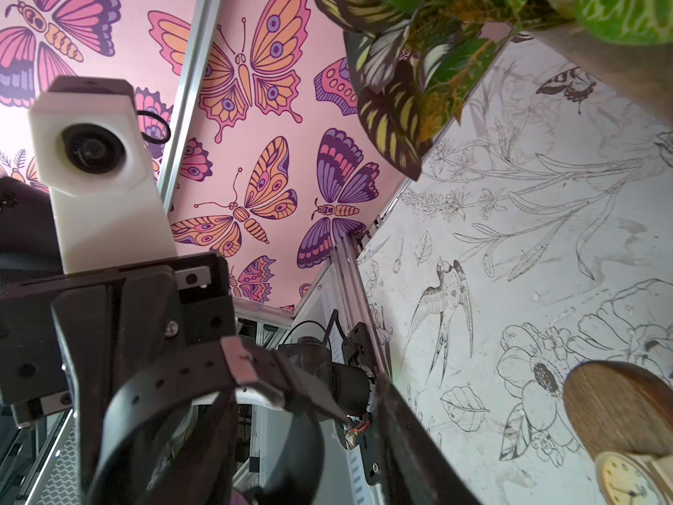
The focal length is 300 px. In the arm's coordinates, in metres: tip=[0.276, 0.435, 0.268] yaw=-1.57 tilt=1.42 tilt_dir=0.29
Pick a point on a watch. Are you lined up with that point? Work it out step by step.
Watch: pixel (643, 483)
Where the gripper would land, going straight down: (612, 462)
Error right in the image ≈ 0.008 m
Error up in the image ≈ -0.009 m
Image right, in the arm's axes = (cos(yaw), sin(yaw)) = (cos(-1.57), sin(-1.57)) = (0.001, -1.000)
Image up, in the arm's axes = (-sin(yaw), cos(yaw)) = (1.000, 0.001)
Move = error right × image right + error up × image up = 0.008 × (0.001, -1.000) + (-0.009) × (1.000, 0.001) = (-0.009, -0.008) m
Goal = tip + move = (0.276, 0.435) + (-0.009, -0.008) = (0.267, 0.427) m
Distance to move = √((-0.009)² + (-0.008)²) = 0.012 m
Lined up (within 0.02 m)? 0.012 < 0.02, so yes
